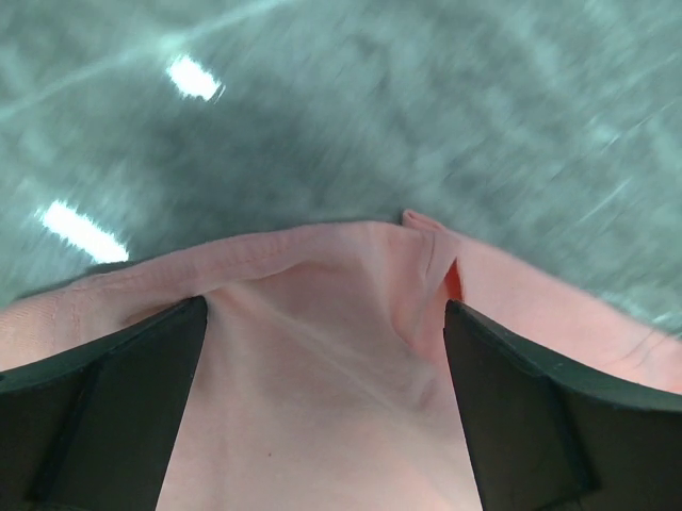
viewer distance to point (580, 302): 0.196 m
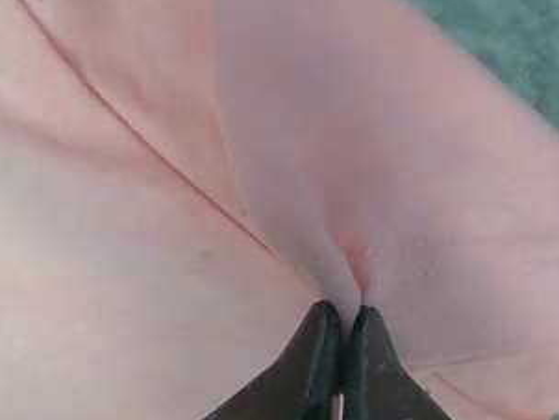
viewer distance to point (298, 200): 0.192 m
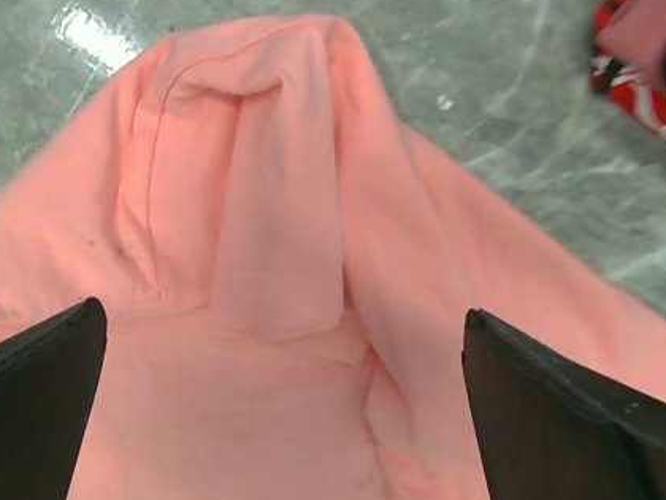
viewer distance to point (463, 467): 0.318 m
